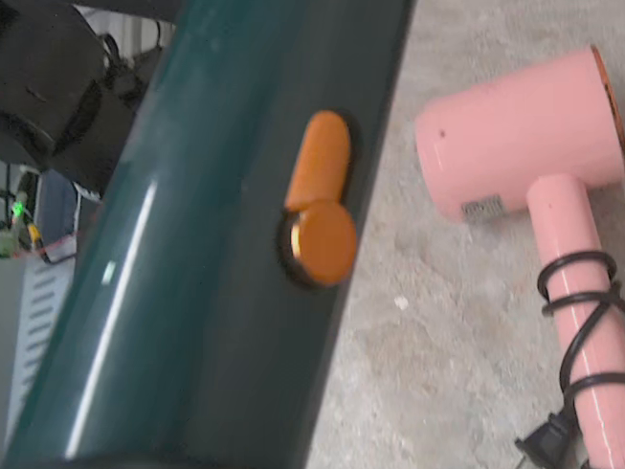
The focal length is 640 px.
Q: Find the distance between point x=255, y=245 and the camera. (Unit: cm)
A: It's about 9.0 cm away.
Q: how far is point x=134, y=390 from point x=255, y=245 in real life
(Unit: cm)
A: The distance is about 2.0 cm.
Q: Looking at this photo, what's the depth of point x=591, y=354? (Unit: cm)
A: It's 29.4 cm away.
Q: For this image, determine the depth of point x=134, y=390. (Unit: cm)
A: Estimated at 8.6 cm.
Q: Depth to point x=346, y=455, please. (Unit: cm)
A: 38.6 cm.
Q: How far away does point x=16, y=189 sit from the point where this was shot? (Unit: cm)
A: Looks like 58.1 cm.
